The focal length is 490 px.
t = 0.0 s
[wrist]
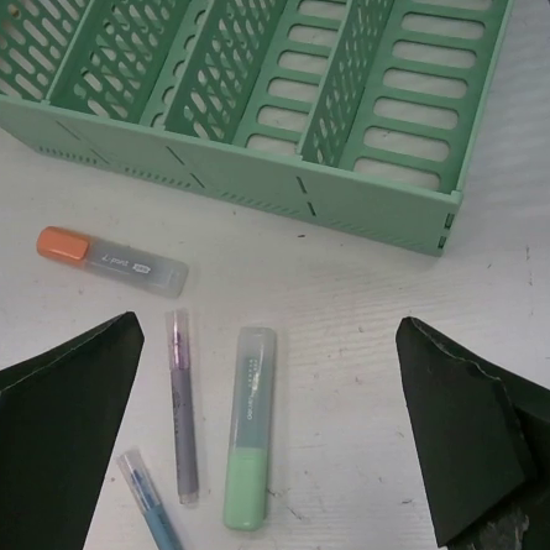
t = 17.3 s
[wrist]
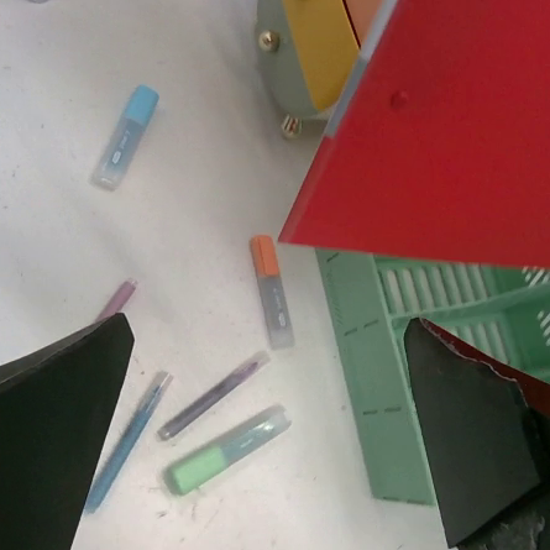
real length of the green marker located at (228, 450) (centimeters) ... 12.0
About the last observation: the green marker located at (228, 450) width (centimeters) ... 2.7
